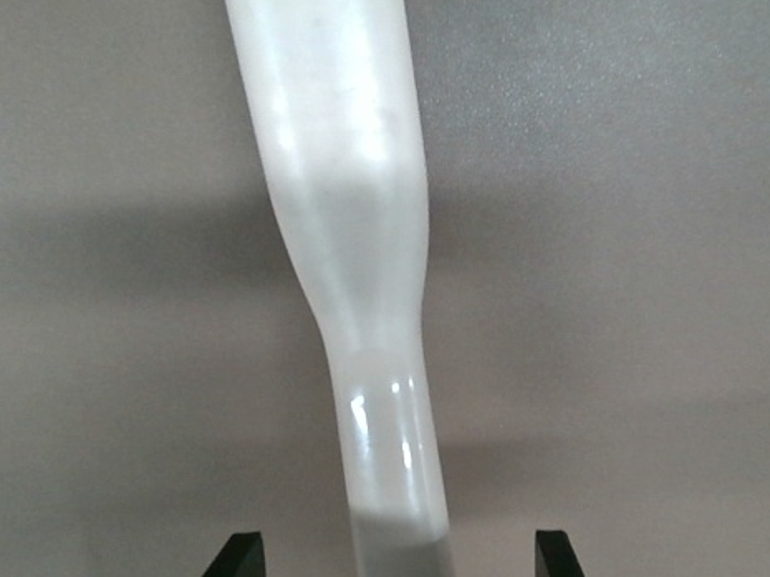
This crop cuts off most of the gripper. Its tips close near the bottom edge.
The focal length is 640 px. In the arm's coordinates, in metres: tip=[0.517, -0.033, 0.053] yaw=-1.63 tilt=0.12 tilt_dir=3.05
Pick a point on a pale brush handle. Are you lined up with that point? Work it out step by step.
Pale brush handle: at (388, 489)
Going straight down, the gripper lands at: (399, 557)
Gap right in the picture ≈ -0.001 m
Gap up in the picture ≈ 0.023 m
Picture right, in the arm's axes = (cos(yaw), sin(yaw)) = (cos(-1.63), sin(-1.63)) = (-0.059, -0.998)
Picture up, in the arm's axes = (-sin(yaw), cos(yaw)) = (0.998, -0.059)
Move = gap right × picture right + gap up × picture up = -0.001 × (-0.059, -0.998) + 0.023 × (0.998, -0.059) = (0.023, 0.000) m
New position = tip + move = (0.517, -0.033) + (0.023, 0.000) = (0.540, -0.033) m
Length of the move = √(0.023² + 0.000²) = 0.023 m
Lined up (within 0.02 m)? 0.023 ≥ 0.02, so no
